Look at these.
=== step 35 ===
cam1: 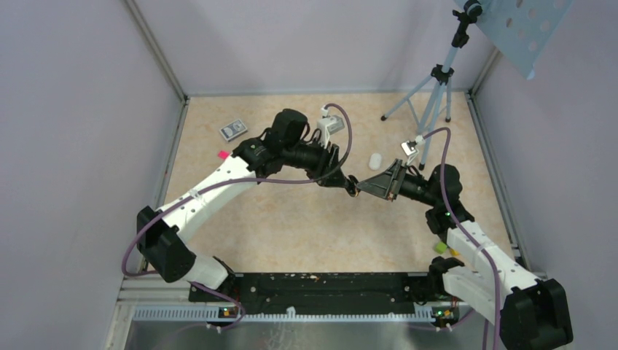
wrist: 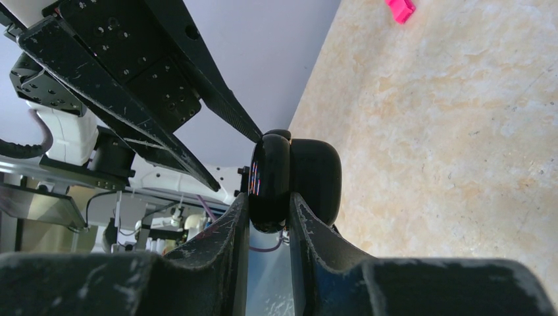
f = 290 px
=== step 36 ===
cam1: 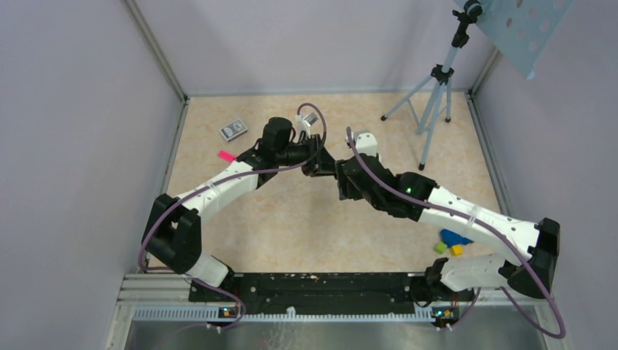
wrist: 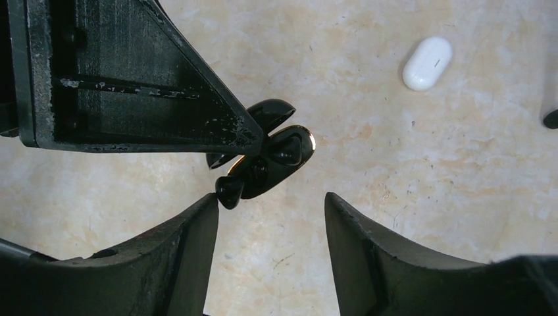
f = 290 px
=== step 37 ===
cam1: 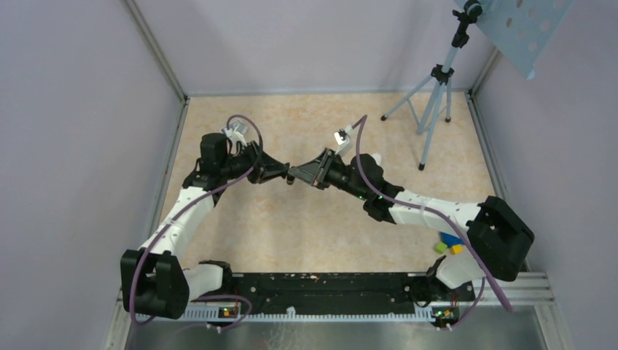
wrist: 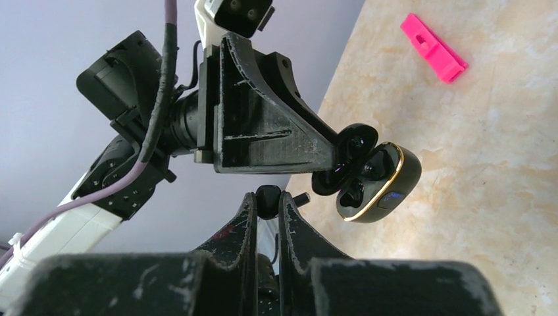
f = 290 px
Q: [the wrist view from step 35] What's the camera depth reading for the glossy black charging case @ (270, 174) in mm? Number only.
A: 141
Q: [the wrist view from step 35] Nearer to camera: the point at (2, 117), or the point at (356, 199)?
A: point at (356, 199)
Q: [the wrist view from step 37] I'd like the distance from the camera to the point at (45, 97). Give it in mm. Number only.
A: 523
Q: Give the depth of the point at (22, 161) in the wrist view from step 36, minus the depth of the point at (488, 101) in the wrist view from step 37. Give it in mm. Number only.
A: 85
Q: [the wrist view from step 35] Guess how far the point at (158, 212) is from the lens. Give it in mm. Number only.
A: 906
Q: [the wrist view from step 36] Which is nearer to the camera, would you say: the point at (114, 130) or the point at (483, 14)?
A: point at (114, 130)
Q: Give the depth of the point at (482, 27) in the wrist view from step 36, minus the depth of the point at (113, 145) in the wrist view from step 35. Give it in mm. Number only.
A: -145
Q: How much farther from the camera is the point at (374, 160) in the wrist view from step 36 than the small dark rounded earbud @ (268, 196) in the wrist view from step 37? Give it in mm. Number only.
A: 212
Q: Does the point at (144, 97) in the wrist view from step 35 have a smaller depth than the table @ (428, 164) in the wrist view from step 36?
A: yep
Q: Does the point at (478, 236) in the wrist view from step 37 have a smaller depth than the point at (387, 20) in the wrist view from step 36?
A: yep
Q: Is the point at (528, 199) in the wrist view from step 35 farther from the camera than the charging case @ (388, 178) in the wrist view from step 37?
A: yep
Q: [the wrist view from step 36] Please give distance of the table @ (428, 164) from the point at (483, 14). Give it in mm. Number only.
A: 196
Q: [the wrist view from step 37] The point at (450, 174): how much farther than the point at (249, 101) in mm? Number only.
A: 120
